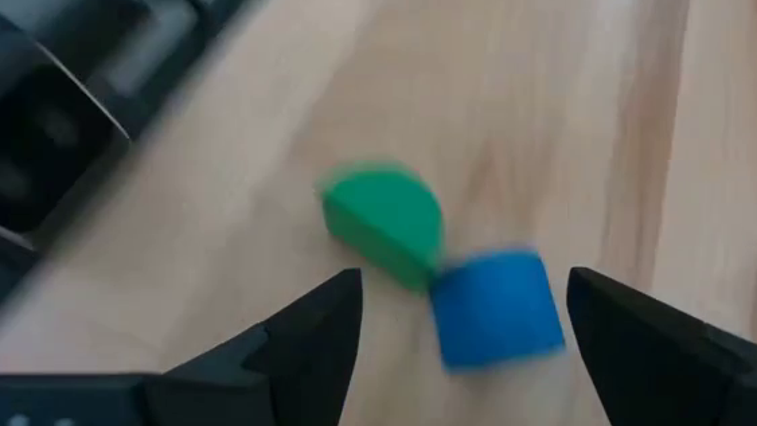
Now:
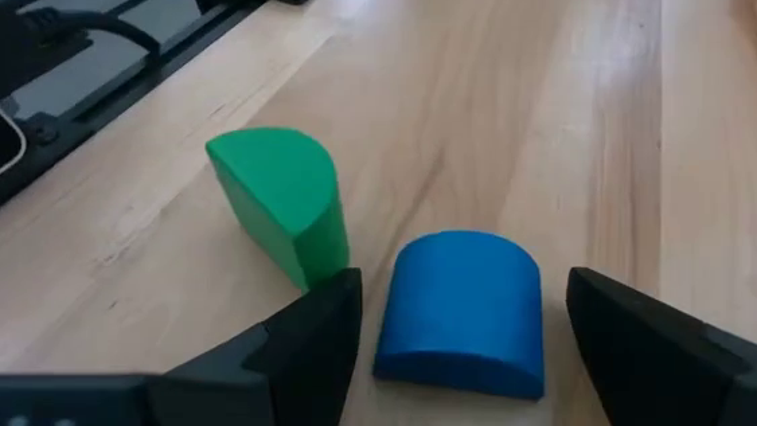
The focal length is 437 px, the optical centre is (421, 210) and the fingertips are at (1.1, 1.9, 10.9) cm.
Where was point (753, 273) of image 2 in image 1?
[723, 272]
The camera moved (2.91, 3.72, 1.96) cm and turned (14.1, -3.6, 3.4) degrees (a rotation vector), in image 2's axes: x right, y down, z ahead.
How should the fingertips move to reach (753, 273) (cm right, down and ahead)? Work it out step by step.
Same point in image 1: (723, 272)
Lens distortion: small
With the camera's turn undone = (723, 272) rotated by (-14.1, 3.6, -3.4) degrees = (794, 373)
Disparity in y = 373 − 273 = 100 px
Pixels from centre = 373 − 210 = 163 px
Depth = (focal length × move down − pixels from centre × move ahead) / disparity = (437 × 3.72 − 163 × 1.96) / 100 = (1625.64 − 319.48) / 100 = 1306.16 / 100 = 13.1 cm
Right of the camera = (x − centre x) × depth / focal length = (753 − 421) × 13.1 / 437 = 10.0 cm
Down from the camera = (y − centre y) × depth / focal length = (273 − 210) × 13.1 / 437 = 1.9 cm
Offset = (right, down, depth) − fingertips = (10.0, 1.9, 13.1) − (1.1, 1.9, 10.9) = (8.9, 0.0, 2.2) cm
Between the fingers? no
